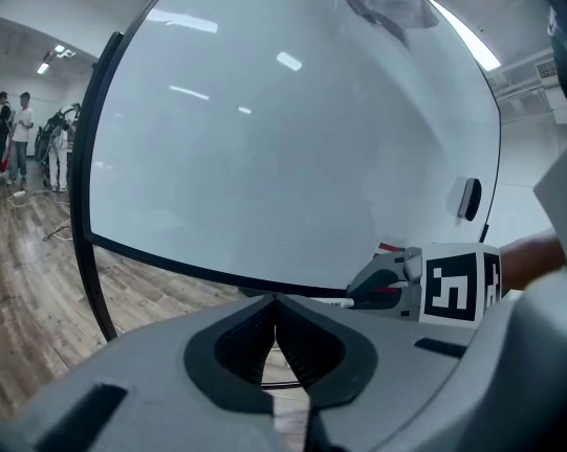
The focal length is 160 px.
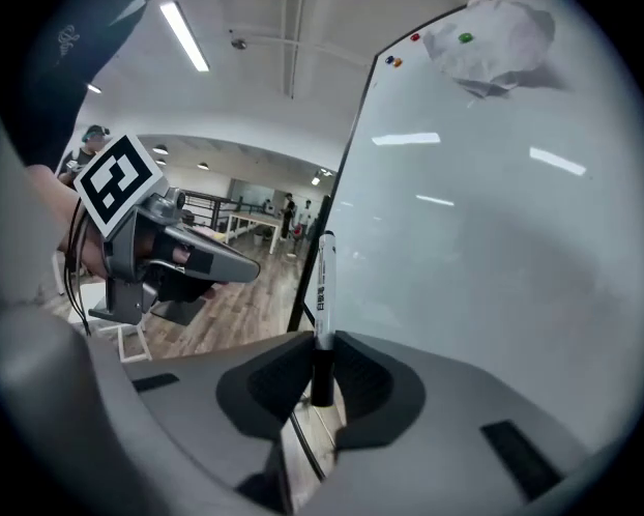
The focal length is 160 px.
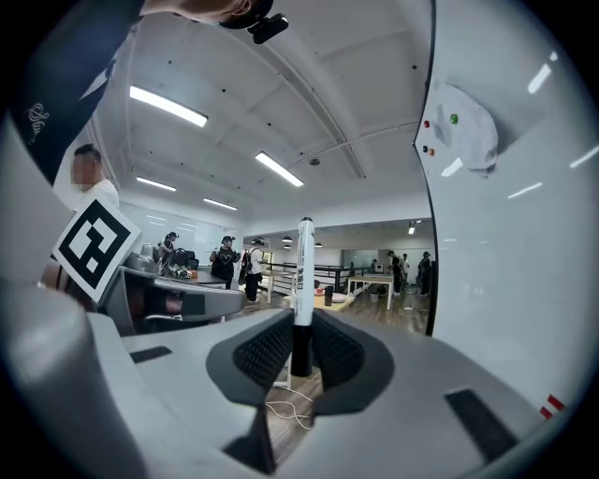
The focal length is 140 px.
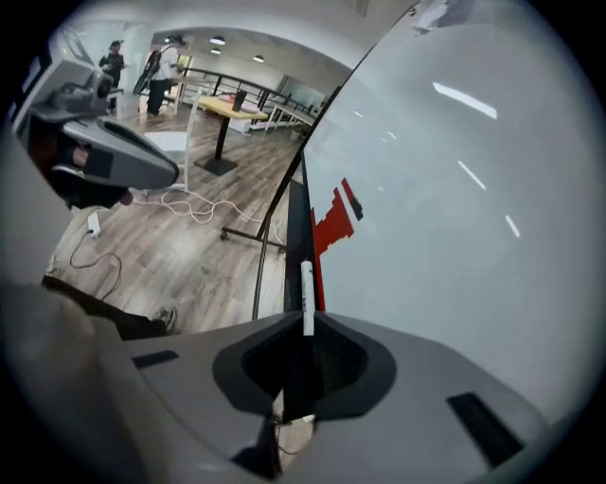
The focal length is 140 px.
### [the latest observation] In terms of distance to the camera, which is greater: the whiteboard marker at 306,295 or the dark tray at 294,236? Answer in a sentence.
The dark tray is further away.

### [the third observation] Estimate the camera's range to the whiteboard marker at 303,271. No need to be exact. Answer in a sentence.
It's about 5 inches away.

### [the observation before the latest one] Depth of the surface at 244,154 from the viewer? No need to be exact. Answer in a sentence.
The depth is 123 inches.

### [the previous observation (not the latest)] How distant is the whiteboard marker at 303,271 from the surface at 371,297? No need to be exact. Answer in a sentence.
I'd say 182 inches.

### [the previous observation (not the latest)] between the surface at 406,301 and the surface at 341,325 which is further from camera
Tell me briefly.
Farther: the surface at 406,301

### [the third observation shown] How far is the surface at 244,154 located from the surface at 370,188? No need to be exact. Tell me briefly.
Looks like 129 inches.

